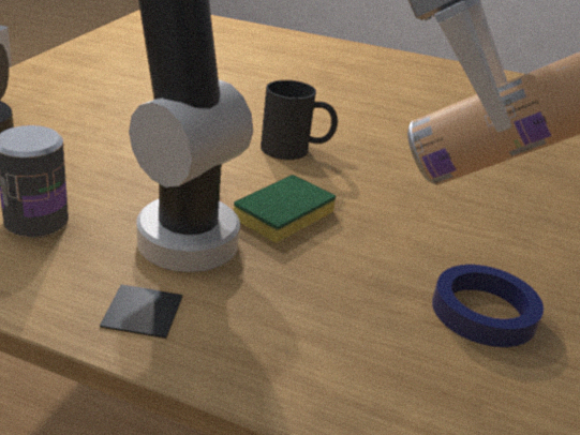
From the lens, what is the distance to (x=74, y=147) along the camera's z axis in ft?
3.158

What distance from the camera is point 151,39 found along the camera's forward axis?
2.138 ft

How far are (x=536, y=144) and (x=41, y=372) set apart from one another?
1.396 m

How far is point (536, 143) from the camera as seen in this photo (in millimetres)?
496

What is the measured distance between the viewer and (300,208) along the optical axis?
837 mm

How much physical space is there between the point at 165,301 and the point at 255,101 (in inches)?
22.06

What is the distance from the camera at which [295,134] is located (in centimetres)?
97.7

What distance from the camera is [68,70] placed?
3.975 feet

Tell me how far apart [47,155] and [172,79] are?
17.0 cm

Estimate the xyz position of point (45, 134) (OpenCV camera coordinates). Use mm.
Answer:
(-270, -92, 746)

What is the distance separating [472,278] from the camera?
76.7cm

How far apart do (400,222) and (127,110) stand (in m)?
0.480

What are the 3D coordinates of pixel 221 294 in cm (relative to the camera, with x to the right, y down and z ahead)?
(-7.2, 8.0, 71.9)

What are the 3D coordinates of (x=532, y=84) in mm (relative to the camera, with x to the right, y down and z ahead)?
(164, -91, 487)

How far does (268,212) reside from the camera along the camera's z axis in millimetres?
820

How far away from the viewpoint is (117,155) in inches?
37.56
